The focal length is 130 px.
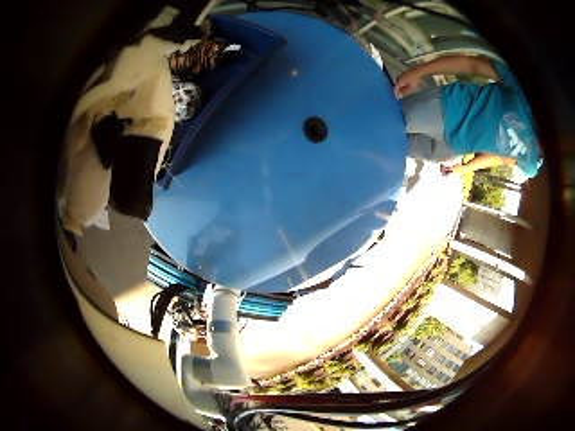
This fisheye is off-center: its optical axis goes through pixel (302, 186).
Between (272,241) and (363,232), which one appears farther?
(363,232)

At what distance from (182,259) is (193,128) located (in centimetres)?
34.0

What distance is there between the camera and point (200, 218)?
0.939 feet

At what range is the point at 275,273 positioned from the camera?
15.70 inches

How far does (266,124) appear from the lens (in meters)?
0.299

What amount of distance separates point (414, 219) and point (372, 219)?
3154mm

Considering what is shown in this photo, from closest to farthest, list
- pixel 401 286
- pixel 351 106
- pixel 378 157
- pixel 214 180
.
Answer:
pixel 214 180
pixel 351 106
pixel 378 157
pixel 401 286

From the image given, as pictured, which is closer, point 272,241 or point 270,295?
point 272,241

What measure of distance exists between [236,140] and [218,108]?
94mm

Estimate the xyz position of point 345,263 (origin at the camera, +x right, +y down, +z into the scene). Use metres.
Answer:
(0.194, 0.261, 0.511)

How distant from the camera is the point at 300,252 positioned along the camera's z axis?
413 mm

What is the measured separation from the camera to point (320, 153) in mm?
367

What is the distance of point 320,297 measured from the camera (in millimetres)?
1758

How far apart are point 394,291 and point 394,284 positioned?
1.454 feet

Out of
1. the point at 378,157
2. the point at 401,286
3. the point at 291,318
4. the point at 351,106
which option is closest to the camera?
the point at 351,106

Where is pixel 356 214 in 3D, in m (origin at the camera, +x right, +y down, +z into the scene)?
(0.211, 0.055, 0.470)

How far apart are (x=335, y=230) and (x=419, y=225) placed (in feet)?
12.354

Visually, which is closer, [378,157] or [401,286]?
[378,157]

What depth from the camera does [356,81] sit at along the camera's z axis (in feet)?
1.166

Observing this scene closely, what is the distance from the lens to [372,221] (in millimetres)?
518

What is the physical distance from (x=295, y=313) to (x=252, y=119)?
2.412 meters

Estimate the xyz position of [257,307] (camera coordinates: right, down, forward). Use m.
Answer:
(-0.169, 0.451, 0.455)

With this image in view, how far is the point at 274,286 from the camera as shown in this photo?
410 millimetres
